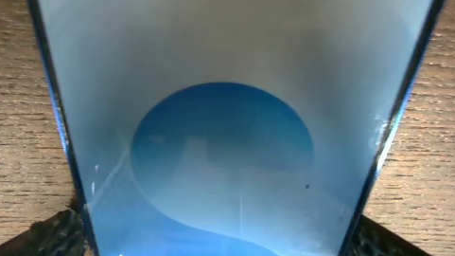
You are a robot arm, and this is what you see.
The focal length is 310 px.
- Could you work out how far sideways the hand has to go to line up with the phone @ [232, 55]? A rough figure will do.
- 4 mm to the right.
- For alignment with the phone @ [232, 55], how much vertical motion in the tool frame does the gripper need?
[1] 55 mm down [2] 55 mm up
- 2
